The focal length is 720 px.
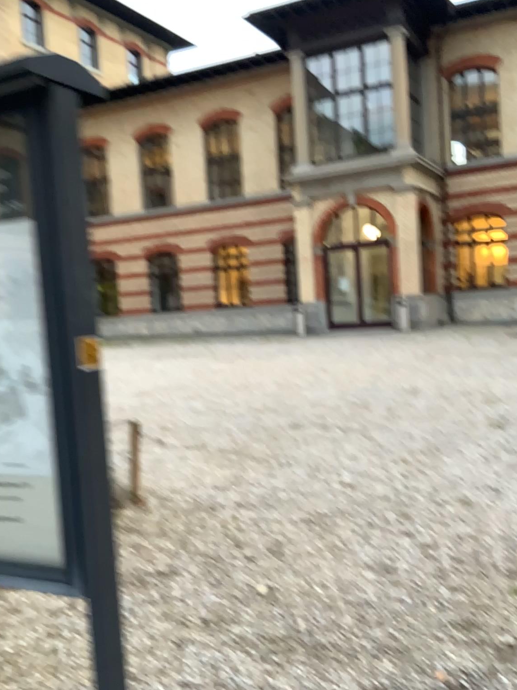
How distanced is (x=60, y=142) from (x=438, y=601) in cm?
274

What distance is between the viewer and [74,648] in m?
3.06

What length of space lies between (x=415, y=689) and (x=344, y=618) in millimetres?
598

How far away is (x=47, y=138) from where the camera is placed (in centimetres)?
156

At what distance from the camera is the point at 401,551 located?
13.1ft

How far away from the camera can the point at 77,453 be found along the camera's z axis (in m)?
1.59

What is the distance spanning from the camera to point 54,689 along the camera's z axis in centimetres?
275

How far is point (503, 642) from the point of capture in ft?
9.79

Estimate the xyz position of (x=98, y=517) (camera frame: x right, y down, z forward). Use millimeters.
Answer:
(-354, 379, 1594)

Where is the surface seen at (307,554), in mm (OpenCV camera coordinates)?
(268, 1151, 3984)

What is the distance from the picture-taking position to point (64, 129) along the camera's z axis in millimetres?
1585

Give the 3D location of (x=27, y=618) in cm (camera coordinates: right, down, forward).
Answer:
(-108, 127, 337)

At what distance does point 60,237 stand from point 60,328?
199 millimetres

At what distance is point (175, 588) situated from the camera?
3.61 metres

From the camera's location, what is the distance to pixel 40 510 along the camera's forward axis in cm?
168
